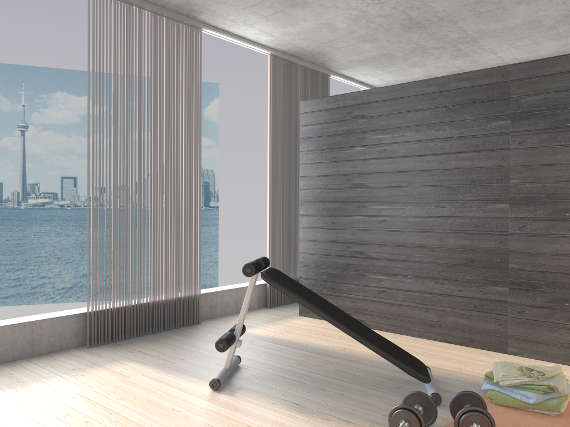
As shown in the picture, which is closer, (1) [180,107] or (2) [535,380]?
(2) [535,380]

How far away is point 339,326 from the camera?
9.27ft

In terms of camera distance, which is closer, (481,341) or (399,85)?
(481,341)

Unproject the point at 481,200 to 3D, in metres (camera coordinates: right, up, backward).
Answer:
(1.50, 0.10, -3.77)

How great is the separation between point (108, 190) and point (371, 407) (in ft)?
104

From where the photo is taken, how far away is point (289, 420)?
8.17ft

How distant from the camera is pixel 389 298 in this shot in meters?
4.28

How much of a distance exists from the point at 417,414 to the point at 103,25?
347 cm

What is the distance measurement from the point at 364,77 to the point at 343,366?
4129mm

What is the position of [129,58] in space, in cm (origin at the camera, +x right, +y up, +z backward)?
(-125, 125, -398)

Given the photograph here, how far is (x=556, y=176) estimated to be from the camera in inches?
135

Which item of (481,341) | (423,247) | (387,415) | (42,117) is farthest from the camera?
(42,117)

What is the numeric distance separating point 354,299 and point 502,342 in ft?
4.28

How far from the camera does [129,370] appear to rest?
128 inches

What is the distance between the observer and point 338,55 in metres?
5.45

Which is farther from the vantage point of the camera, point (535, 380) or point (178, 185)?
point (178, 185)

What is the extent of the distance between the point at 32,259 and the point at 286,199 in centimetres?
2952

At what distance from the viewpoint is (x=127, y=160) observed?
398 cm

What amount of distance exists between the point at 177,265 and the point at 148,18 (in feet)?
6.96

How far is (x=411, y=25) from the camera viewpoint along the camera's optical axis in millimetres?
4539

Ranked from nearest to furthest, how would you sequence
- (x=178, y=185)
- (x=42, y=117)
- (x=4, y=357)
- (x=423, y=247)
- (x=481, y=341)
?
(x=4, y=357) → (x=481, y=341) → (x=423, y=247) → (x=178, y=185) → (x=42, y=117)

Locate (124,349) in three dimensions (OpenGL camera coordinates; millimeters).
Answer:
(-1206, -1026, -3707)

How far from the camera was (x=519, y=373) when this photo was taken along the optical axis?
274 cm
